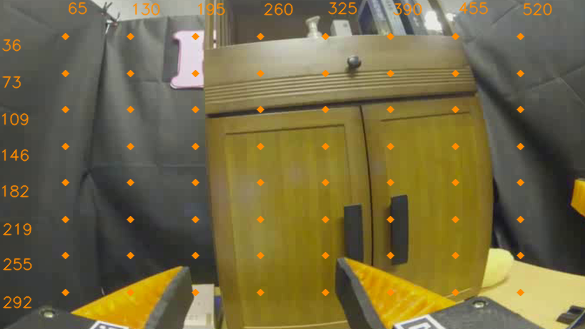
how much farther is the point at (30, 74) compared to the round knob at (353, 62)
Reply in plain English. About 7.8 centimeters further away.
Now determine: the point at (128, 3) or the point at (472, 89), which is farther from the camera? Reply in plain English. The point at (128, 3) is the more distant one.
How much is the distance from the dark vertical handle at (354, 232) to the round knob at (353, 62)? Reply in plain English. It comes to 37.6 centimeters.
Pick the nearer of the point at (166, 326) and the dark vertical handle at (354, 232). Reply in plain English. Pretty sure it's the point at (166, 326).
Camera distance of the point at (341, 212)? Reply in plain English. About 53.2 centimeters.
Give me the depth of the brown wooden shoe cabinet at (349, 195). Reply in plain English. It's 53.2 centimeters away.
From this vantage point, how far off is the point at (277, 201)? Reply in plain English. Estimated at 52.6 centimeters.
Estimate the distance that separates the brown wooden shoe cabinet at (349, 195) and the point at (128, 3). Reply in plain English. Approximately 246.0 centimeters.
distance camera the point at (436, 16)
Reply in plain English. It's 58.9 centimeters away.
